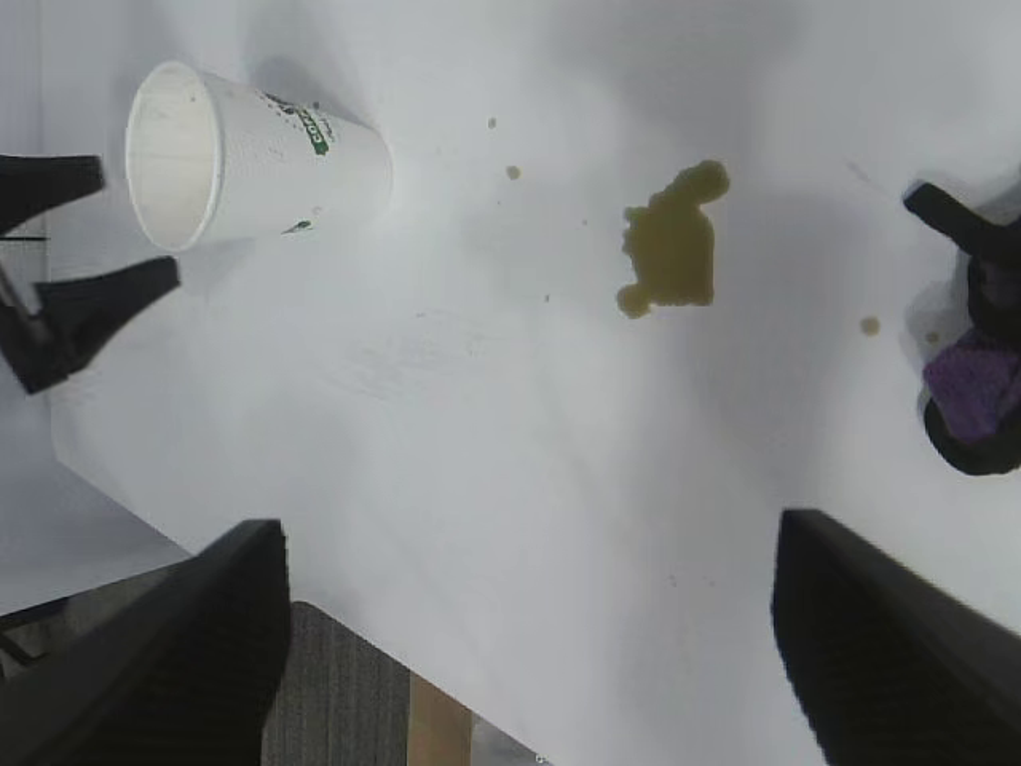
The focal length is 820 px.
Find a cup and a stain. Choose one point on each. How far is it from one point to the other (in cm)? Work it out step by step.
Cup: at (228, 160), depth ≈ 35.0 cm
Stain: at (667, 238), depth ≈ 35.1 cm
Difference in the image plane ≈ 19.0 cm
Depth difference = 35.1 - 35.0 = 0.1 cm
Straight-line distance = √(difference in the image plane² + depth difference²) = √(19.0² + 0.1²) = 19.0 cm
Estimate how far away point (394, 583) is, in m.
0.471
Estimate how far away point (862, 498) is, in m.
0.306
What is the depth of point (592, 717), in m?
0.389
